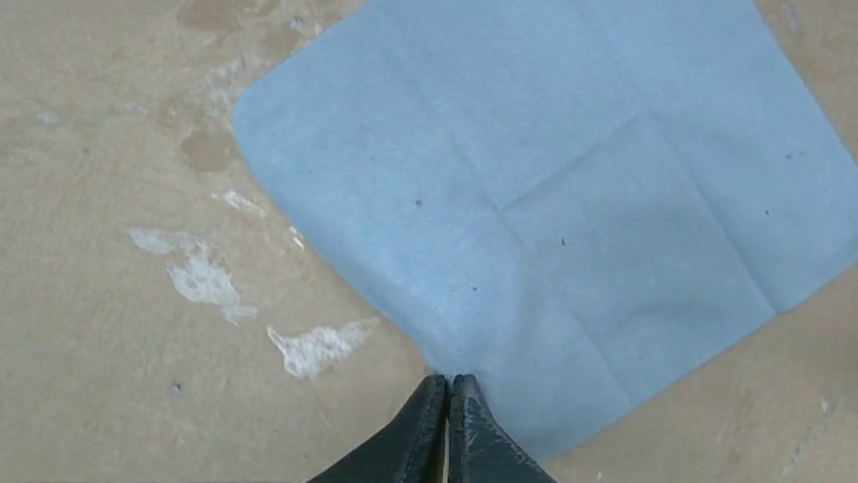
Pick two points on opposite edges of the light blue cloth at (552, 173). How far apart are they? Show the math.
Real span ≈ 13.3 cm
Edge pixels: (371, 302), (763, 25)
Apparent span = sqrt((763 - 371)^2 + (302 - 25)^2) = 480 px
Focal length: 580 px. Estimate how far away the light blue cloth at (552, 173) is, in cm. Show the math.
Distance from the camera = focal length * real span / apparent span = 580 * 13.3 / 480 = 16.1 cm
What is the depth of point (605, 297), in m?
0.160
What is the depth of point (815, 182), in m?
0.160
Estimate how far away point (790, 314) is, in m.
0.163
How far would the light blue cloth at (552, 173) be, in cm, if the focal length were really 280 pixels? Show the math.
Distance from the camera = focal length * real span / apparent span = 280 * 13.3 / 480 = 7.8 cm
